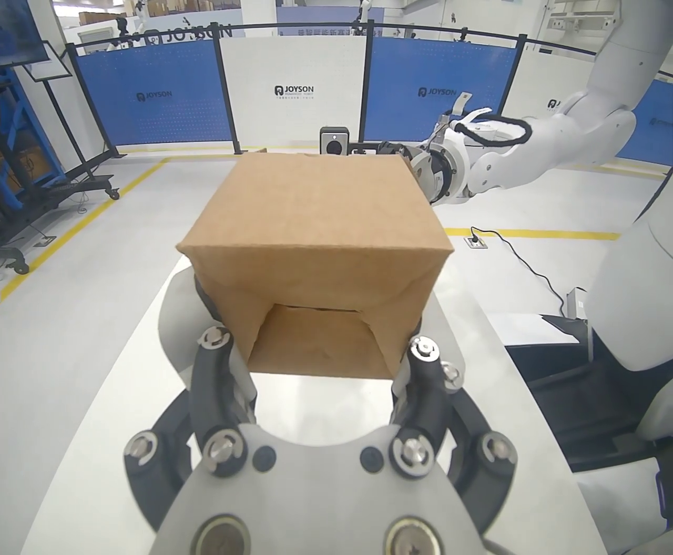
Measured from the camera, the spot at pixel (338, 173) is 0.3 feet away.
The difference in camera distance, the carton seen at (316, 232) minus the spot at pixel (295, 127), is -9.1 feet.
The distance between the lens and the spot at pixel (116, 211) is 6.5 feet.
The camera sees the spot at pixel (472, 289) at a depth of 4.6 feet.
